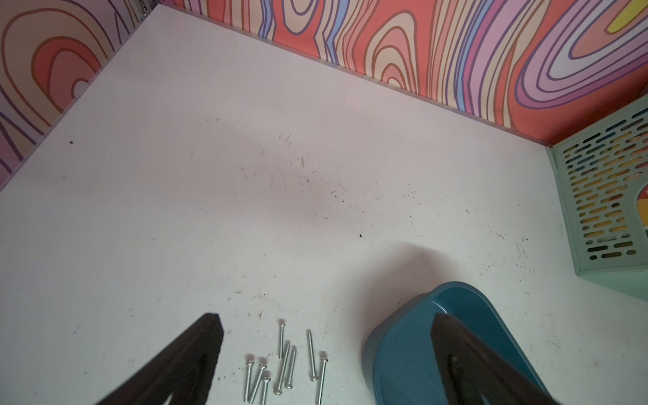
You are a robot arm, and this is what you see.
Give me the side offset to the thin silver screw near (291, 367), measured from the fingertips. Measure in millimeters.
left: 36 mm

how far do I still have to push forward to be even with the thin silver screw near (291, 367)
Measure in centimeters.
8.1 cm

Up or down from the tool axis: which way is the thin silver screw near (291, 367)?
down

